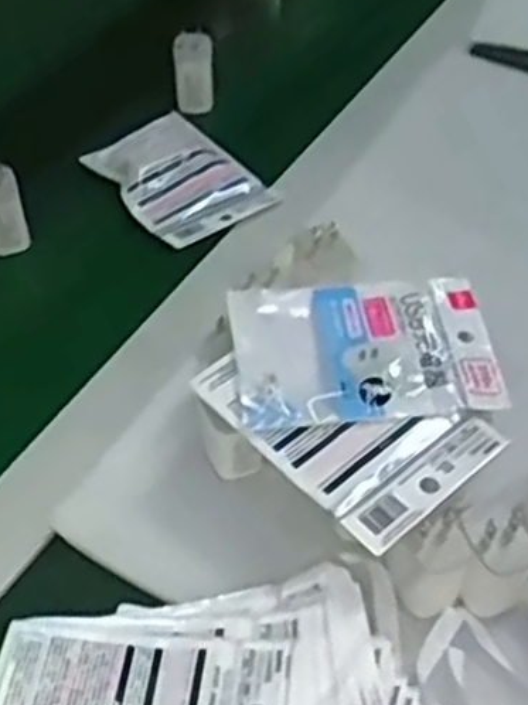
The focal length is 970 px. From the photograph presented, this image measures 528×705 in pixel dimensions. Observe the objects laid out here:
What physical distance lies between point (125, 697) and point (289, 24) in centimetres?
103.7

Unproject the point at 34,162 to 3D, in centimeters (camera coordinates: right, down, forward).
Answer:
(-17.2, -14.2, 73.9)

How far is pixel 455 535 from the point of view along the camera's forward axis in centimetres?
46.6

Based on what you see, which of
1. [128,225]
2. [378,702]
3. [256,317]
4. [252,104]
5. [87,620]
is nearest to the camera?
[378,702]

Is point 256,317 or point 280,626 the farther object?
point 256,317

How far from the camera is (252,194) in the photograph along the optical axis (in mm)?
719

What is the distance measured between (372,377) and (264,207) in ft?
0.806

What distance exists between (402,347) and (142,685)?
218 mm

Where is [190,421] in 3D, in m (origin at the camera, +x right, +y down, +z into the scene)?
(-0.042, 0.040, 0.556)

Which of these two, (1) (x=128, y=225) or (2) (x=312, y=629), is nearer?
(2) (x=312, y=629)

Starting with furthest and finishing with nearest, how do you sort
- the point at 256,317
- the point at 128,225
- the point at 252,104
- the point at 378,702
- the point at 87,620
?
the point at 252,104, the point at 128,225, the point at 256,317, the point at 87,620, the point at 378,702

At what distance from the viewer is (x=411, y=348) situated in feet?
1.689

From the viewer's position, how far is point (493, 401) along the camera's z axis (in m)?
0.496

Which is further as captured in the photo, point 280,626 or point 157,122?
point 157,122

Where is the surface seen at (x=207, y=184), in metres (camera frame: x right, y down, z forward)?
(-0.042, -0.123, 0.723)

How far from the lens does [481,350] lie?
516 millimetres

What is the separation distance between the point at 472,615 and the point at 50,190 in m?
0.439

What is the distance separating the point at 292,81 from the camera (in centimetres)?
133.0

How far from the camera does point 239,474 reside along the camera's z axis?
1.763ft

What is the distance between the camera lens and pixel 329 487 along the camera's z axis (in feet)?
1.525

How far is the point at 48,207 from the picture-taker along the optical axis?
724 millimetres

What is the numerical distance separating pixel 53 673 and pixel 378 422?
7.95 inches

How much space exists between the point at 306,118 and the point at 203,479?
0.882 metres
